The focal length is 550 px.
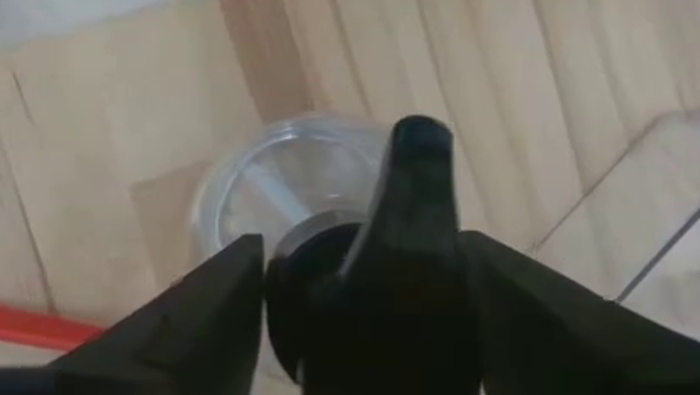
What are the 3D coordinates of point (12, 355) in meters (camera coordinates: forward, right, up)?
(0.241, -0.152, -0.071)

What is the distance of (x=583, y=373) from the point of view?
69 mm

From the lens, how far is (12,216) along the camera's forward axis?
0.769 feet

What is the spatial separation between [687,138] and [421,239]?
25.3cm

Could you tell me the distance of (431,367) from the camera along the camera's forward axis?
0.294 feet

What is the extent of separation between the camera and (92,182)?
23.8 cm

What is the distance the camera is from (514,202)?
10.61 inches

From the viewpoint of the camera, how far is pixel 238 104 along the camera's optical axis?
245 millimetres

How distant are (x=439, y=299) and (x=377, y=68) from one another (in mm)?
183

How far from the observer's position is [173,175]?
0.244 m

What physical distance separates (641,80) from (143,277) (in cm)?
25.7

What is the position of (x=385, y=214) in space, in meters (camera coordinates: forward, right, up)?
(0.083, 0.005, -0.002)

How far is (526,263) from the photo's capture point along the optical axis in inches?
3.61

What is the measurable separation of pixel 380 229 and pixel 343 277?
0.41 inches

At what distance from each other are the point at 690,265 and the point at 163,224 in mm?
258

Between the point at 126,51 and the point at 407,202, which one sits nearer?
the point at 407,202

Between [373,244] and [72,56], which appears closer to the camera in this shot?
[373,244]

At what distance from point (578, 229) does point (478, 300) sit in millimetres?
199

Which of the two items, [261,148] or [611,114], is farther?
[611,114]

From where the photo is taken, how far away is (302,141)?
24.6 centimetres

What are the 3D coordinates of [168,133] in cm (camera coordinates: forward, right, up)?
(24.1, -8.2, 2.9)

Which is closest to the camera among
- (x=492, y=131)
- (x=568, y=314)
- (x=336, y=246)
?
(x=568, y=314)

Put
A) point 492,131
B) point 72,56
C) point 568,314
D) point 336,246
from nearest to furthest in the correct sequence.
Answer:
point 568,314, point 336,246, point 72,56, point 492,131
